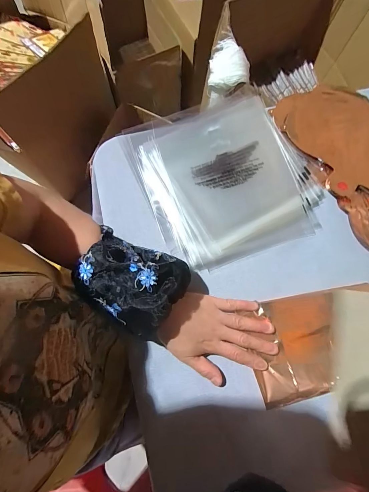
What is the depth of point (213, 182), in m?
0.412
